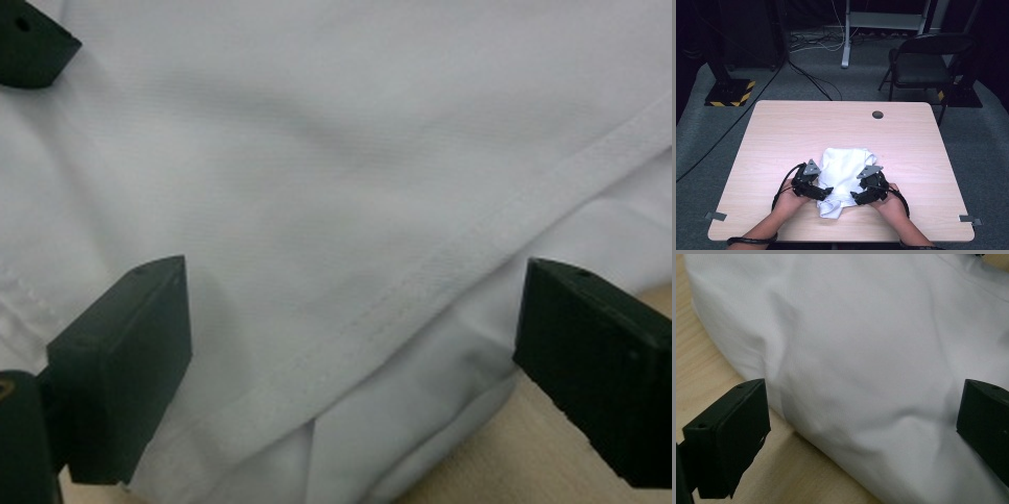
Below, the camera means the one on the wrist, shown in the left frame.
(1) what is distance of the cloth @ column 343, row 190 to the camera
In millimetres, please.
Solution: 129 mm
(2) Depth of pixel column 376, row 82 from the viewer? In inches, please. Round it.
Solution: 5 in
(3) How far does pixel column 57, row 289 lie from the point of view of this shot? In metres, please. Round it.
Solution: 0.11 m
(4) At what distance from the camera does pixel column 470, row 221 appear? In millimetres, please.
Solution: 125 mm
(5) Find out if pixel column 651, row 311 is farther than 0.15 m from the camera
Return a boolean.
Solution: false
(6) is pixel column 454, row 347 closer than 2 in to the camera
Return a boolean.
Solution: false
